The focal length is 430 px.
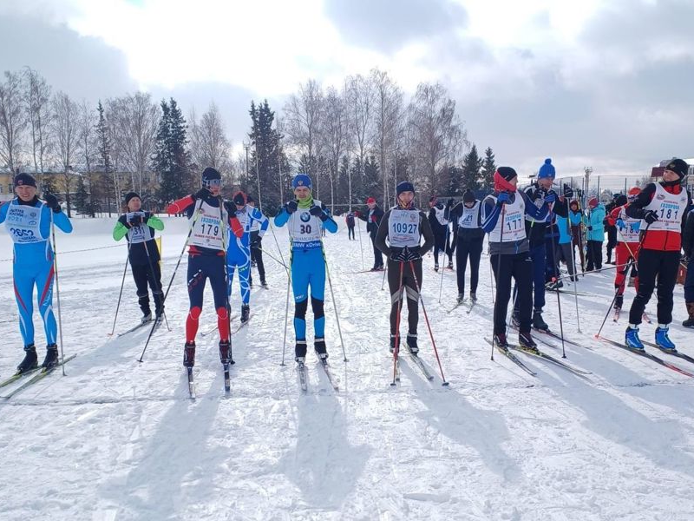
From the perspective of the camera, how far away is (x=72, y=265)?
16.0m

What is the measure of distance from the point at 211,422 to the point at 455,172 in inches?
1752

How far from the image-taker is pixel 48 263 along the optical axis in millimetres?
5237

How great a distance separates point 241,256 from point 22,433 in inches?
176

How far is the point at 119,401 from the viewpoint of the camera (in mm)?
4242

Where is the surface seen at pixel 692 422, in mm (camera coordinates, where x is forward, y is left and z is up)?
(3465, -2813, -1316)

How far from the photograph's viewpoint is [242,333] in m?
6.73

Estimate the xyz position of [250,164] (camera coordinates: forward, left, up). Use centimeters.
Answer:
(5029, 1114, 1106)

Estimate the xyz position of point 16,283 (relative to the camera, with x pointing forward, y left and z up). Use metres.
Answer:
(5.08, 3.81, -0.26)

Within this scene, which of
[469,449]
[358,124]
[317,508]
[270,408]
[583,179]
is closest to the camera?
[317,508]

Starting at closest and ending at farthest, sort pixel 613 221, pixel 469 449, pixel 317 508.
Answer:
1. pixel 317 508
2. pixel 469 449
3. pixel 613 221

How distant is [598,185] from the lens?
26903 millimetres

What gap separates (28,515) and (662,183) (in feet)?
22.0

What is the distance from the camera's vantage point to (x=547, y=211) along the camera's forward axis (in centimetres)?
614

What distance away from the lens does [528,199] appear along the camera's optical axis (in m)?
5.60

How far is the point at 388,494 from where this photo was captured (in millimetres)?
2731

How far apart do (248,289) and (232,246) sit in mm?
815

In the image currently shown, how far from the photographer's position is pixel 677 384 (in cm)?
425

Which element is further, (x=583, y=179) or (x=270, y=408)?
(x=583, y=179)

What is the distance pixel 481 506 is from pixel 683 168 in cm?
468

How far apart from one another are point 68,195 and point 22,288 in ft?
140

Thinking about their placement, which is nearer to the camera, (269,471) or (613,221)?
(269,471)

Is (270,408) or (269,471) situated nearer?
(269,471)
